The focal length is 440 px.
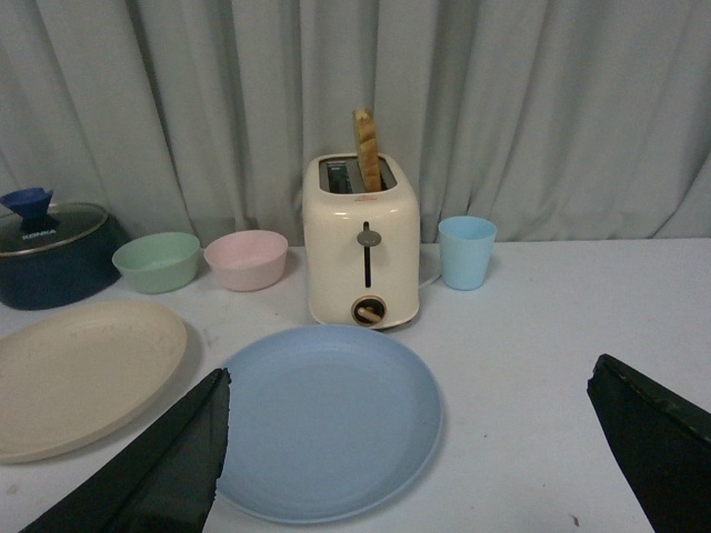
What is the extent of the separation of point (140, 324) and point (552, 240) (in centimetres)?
62.8

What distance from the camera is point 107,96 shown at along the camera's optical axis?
57.7cm

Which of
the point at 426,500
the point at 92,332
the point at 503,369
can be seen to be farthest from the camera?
the point at 92,332

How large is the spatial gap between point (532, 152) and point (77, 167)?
25.98 inches

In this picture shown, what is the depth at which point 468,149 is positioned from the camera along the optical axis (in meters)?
0.618

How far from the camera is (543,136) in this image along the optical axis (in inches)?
24.18

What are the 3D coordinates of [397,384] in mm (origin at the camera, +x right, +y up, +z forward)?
(41, -113, 444)

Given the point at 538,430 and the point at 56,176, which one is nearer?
the point at 538,430

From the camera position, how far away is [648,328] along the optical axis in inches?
20.88

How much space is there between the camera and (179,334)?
501 mm

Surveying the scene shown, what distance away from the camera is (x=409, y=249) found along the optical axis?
0.486 meters

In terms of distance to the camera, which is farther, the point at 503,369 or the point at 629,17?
the point at 629,17

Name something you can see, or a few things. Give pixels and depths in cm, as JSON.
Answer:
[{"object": "blue cup", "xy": [467, 251], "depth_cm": 57.0}]

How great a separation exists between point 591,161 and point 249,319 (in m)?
0.536

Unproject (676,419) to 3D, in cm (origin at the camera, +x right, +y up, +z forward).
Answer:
(5.5, -2.5, 7.5)

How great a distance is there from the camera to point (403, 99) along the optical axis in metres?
0.575

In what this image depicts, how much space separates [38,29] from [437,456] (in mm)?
674

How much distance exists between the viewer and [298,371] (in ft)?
1.537
